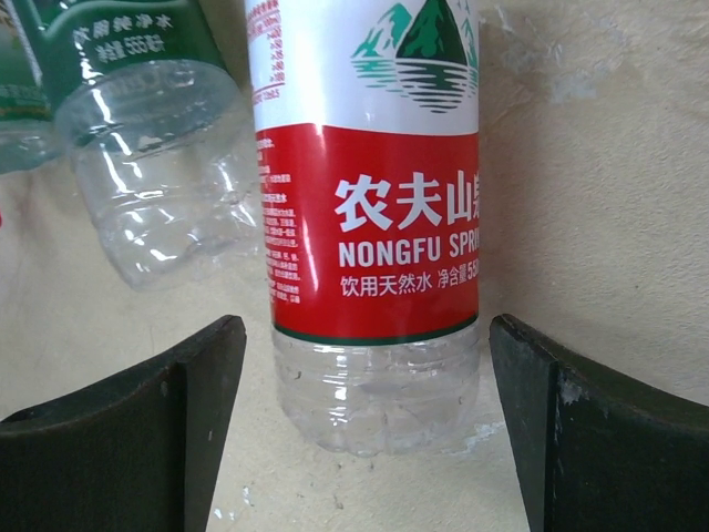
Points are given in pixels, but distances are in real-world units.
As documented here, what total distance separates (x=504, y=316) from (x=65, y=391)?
0.293 m

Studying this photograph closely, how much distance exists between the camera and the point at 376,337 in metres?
0.118

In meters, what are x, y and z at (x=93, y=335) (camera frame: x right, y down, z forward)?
(-0.152, 0.040, 0.281)

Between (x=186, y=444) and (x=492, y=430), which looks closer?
(x=186, y=444)

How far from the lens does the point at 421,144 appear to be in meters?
0.111

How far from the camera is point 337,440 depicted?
0.425 ft

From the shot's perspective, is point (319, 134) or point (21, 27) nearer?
point (319, 134)

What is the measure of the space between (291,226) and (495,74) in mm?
83

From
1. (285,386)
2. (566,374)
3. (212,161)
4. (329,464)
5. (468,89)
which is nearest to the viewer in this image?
(566,374)

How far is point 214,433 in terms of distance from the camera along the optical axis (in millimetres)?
123

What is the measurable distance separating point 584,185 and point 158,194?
0.436ft

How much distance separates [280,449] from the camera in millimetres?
226

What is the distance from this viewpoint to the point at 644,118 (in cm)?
13.1

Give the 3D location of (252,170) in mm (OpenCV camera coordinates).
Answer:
(-43, -40, 202)

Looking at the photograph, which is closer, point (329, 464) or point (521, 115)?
point (521, 115)

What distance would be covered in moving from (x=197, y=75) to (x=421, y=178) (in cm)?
9.3

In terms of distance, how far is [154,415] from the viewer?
0.089 m

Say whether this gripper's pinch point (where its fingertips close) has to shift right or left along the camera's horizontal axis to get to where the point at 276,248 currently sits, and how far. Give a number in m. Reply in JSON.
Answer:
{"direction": "left", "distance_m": 0.024}

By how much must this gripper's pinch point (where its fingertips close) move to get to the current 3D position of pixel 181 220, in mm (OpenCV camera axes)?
(-61, -33, 12)

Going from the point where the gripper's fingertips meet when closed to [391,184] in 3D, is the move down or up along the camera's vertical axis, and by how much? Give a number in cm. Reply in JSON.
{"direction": "up", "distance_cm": 3.7}

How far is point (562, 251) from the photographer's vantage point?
0.149 m

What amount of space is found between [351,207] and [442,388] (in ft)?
0.182

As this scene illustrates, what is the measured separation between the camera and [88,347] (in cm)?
28.6

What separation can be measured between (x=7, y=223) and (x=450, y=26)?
1.009 feet

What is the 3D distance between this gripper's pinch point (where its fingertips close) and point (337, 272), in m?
0.038

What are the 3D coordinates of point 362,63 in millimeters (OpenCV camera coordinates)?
(2, -44, 106)

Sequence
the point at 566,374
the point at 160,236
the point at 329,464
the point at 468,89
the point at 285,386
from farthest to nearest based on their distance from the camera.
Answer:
the point at 329,464
the point at 160,236
the point at 285,386
the point at 468,89
the point at 566,374
